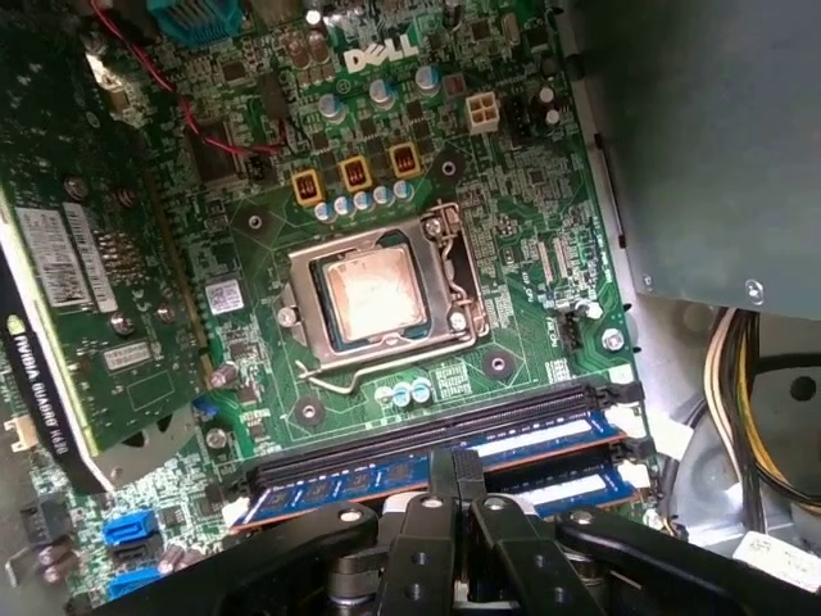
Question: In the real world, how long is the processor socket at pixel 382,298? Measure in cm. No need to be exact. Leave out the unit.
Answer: 7

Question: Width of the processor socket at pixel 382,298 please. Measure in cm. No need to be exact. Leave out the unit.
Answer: 5

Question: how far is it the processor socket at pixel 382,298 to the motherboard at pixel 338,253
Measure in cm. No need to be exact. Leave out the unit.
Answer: 2

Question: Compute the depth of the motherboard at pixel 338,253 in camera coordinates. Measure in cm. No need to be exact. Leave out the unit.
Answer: 19

